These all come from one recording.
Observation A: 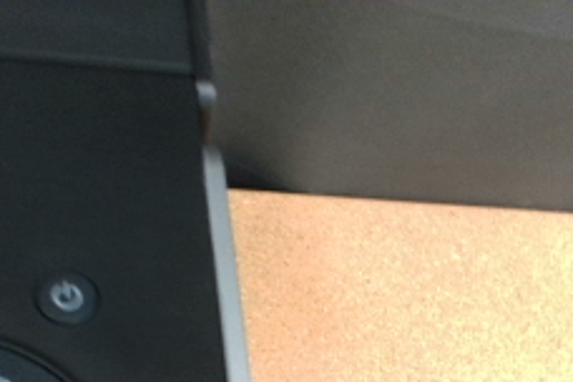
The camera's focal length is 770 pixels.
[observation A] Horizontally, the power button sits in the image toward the left.
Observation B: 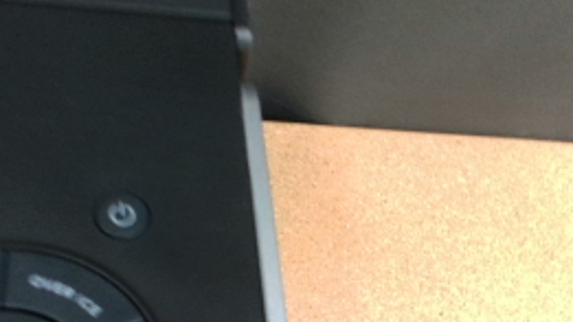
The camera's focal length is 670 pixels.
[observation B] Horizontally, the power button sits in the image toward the left.
